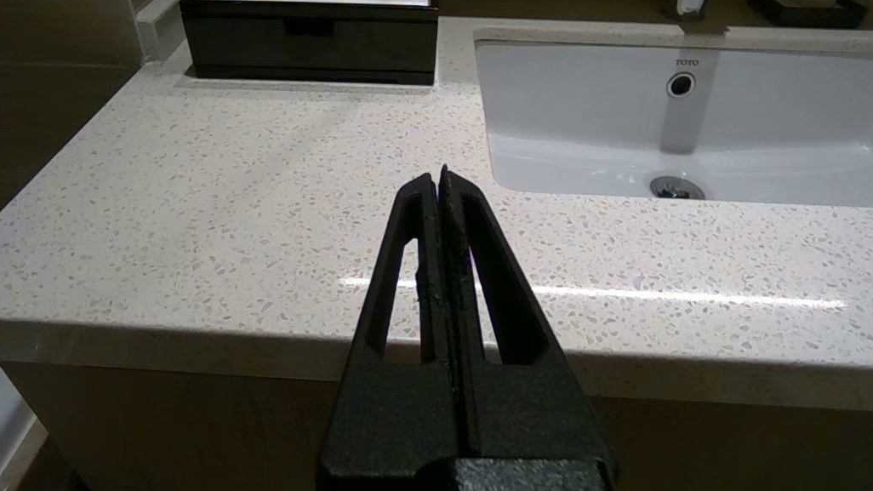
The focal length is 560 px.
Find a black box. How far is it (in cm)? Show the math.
Pixel: (257, 40)
Edge pixels: (183, 21), (437, 10)
Size in the image = √((437 - 183)² + (21 - 10)²) = 254 px
Actual size ≈ 21.2 cm
Distance from the camera = focal length × actual size / size in the image = 560 × 21.2 / 254 = 46.7 cm
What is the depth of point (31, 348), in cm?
29.8
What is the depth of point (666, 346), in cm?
27.1
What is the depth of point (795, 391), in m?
0.279
